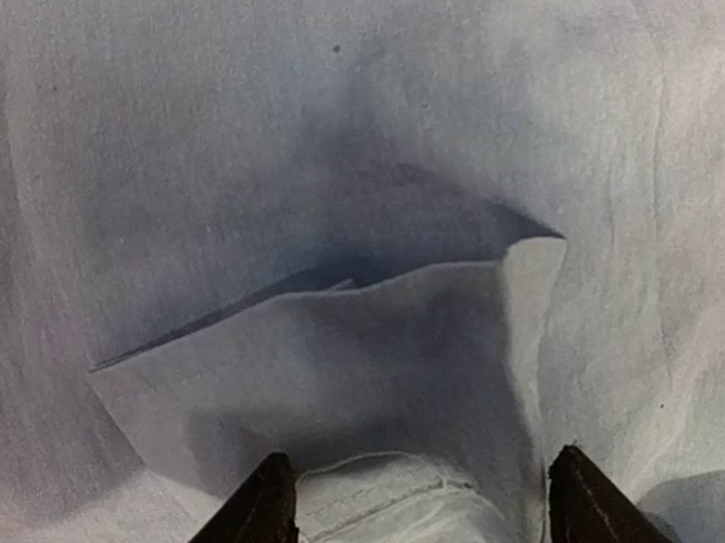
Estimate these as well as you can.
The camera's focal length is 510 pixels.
If the hand keeps moving straight where it points, how far until the fingertips are level with the cloth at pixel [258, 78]? Report lengths in cm.
Answer: 3.8 centimetres
Which direction, left or right, aligns the end effector with the cloth?
Answer: left
